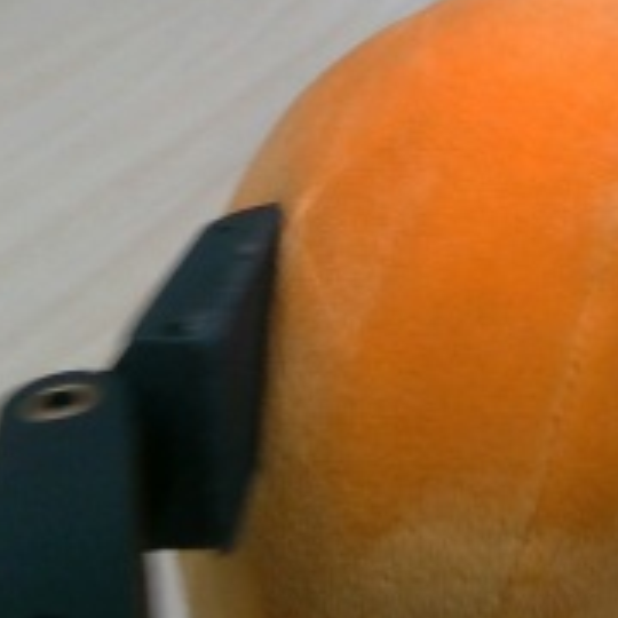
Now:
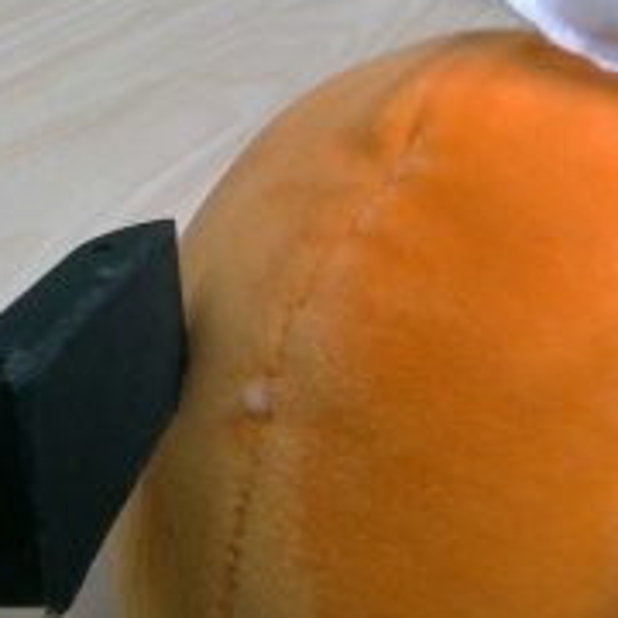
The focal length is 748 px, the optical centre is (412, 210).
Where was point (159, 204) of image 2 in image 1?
hidden
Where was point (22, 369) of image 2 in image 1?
on the gripper
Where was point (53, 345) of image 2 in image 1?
on the gripper
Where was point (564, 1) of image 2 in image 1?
moved
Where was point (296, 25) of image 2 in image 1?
hidden
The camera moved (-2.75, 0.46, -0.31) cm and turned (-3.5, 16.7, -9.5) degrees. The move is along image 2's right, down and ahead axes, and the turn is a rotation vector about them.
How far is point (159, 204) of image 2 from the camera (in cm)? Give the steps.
Match in image 1: hidden, so can't triangulate
Depth ≈ 21.1 cm
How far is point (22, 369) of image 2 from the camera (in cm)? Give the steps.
Match in image 1: it moves with the camera, so can't triangulate
Depth ≈ 6.2 cm
